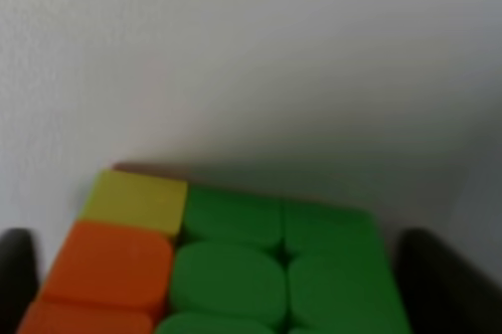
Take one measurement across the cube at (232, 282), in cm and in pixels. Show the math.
Real span ≈ 1.9 cm
Opposite edges: (173, 272), (285, 291)
Span in the image = √((285 − 173)² + (291 − 272)²) = 114 px
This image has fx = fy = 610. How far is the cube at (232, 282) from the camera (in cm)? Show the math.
Depth = focal length × real span / span in the image = 610 × 1.9 / 114 = 10.2 cm
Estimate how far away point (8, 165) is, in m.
0.136
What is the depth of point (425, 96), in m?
0.123
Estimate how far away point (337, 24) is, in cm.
11.7
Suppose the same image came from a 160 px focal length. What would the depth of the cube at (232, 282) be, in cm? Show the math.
Depth = focal length × real span / span in the image = 160 × 1.9 / 114 = 2.7 cm
